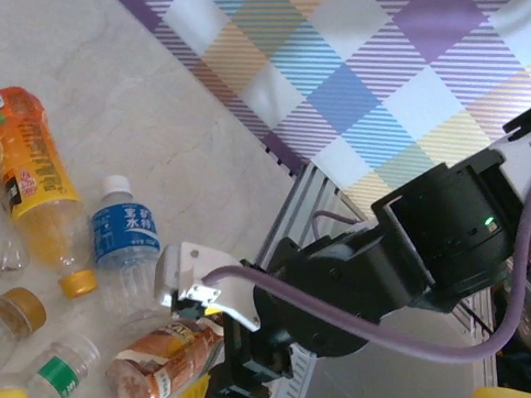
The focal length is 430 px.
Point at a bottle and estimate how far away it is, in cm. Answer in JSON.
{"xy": [47, 209], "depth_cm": 37.8}
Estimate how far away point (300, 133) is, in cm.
77.3
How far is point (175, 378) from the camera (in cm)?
37.7
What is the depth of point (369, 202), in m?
0.817
